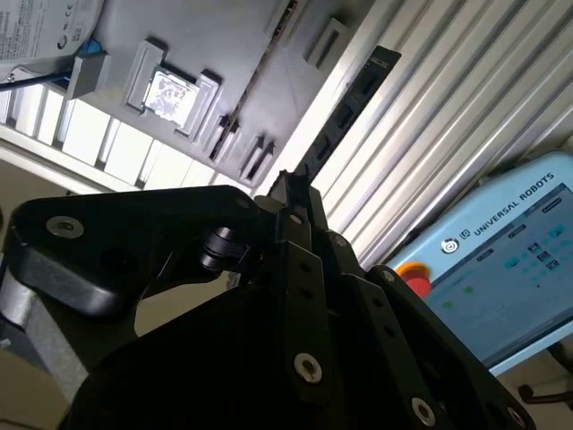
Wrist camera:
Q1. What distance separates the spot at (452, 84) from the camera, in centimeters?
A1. The camera sees the spot at (452, 84) at a depth of 29.6 centimeters.

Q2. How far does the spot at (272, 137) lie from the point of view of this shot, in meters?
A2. The spot at (272, 137) has a depth from the camera of 0.314 meters.

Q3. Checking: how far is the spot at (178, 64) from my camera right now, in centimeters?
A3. In this image, the depth of the spot at (178, 64) is roughly 28.2 centimeters.

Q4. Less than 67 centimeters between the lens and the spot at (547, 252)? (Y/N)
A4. Y

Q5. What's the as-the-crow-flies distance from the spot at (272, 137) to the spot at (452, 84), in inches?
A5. From the spot at (272, 137) to the spot at (452, 84) it is 6.2 inches.

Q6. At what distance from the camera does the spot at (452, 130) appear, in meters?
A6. Relative to the camera, the spot at (452, 130) sits at a depth of 0.315 meters.

